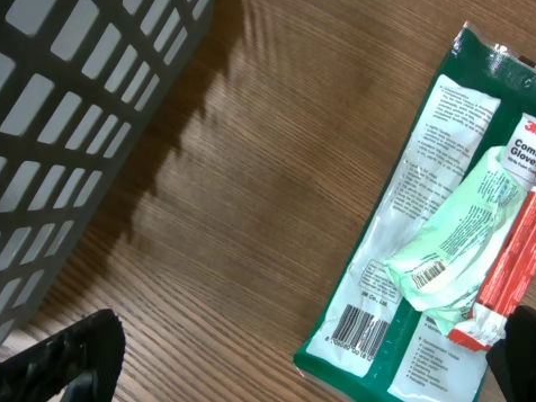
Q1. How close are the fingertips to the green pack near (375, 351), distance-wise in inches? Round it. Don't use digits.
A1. Eight inches.

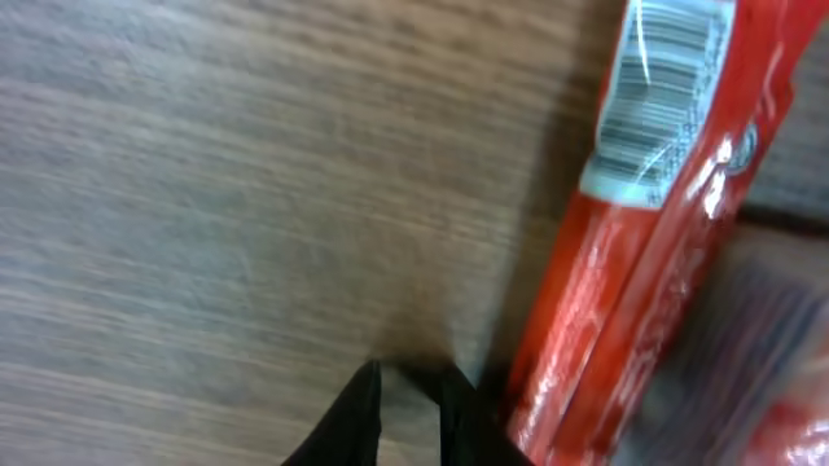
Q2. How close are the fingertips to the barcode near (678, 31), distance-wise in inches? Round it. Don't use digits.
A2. Three inches.

